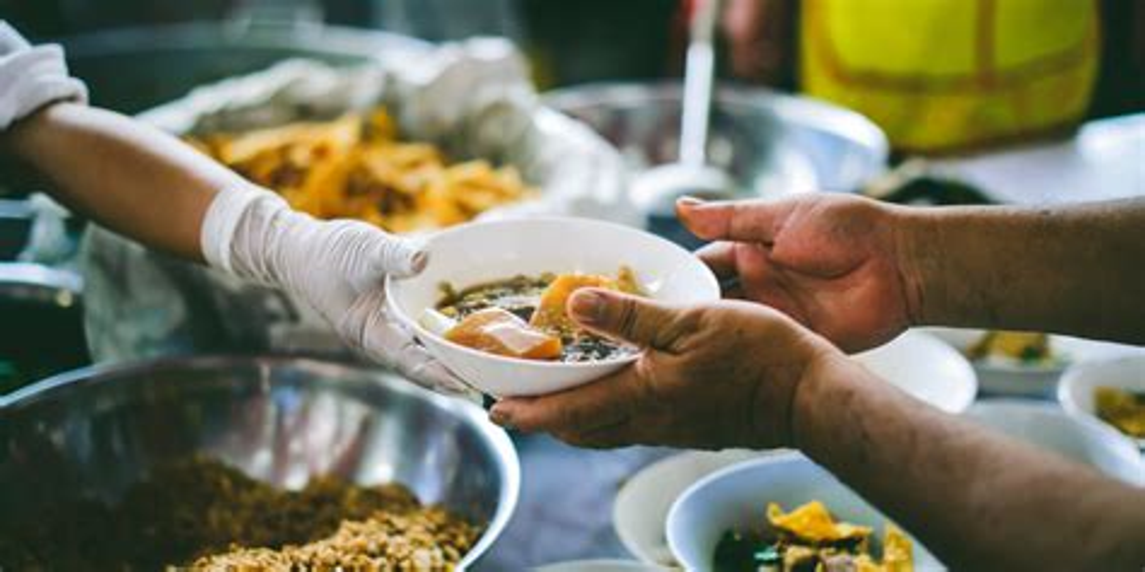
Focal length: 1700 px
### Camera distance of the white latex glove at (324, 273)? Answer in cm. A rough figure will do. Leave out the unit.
93

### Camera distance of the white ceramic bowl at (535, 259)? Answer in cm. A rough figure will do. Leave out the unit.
94

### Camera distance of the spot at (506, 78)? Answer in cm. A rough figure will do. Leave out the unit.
131

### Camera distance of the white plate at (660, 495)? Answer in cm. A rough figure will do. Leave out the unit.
100

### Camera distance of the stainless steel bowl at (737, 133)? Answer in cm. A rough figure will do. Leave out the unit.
148

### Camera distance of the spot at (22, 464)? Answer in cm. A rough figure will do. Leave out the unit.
97

